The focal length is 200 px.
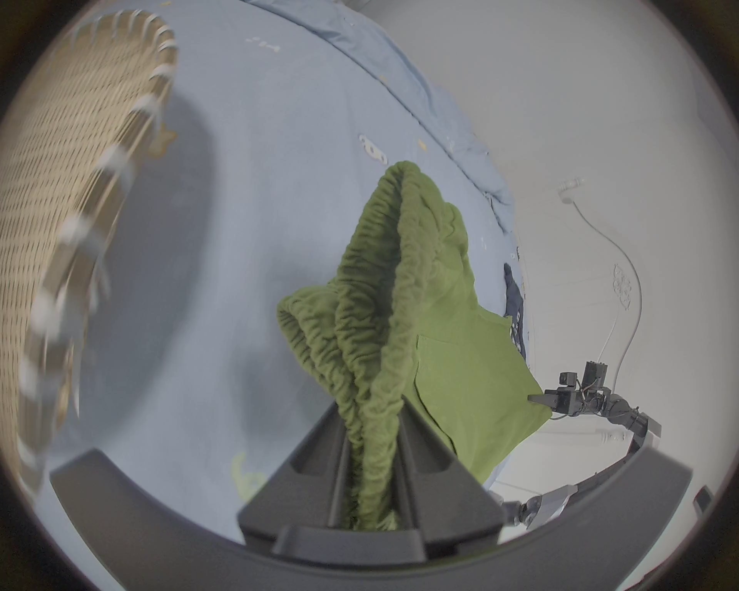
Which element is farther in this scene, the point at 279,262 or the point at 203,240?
the point at 279,262

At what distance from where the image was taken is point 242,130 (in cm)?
11.3

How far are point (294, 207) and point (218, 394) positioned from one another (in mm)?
136

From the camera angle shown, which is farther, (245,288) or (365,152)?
(365,152)

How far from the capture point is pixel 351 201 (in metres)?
0.181

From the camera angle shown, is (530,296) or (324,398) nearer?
(324,398)

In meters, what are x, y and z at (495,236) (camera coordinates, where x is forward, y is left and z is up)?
(0.644, -0.463, 0.215)

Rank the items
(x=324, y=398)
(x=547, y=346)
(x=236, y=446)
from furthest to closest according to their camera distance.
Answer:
(x=547, y=346) > (x=324, y=398) > (x=236, y=446)

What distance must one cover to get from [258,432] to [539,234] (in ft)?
4.679

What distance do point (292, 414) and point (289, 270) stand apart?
9.8 centimetres

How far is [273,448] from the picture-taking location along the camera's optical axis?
10.1cm

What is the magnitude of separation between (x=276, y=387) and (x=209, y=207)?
0.399 feet

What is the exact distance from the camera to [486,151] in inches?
22.76

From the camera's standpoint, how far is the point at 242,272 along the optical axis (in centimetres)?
10.9

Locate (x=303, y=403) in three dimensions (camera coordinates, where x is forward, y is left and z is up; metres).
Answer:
(0.122, 0.045, -0.074)

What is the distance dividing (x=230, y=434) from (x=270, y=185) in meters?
0.168

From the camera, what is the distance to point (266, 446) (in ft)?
0.322

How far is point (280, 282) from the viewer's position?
0.125 metres

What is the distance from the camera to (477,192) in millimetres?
586

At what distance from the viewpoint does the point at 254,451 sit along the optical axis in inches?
3.65

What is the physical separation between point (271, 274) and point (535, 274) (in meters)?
1.264

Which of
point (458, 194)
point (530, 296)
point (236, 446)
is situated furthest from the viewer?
point (530, 296)

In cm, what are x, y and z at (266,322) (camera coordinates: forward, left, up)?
(11.5, 6.5, -1.7)
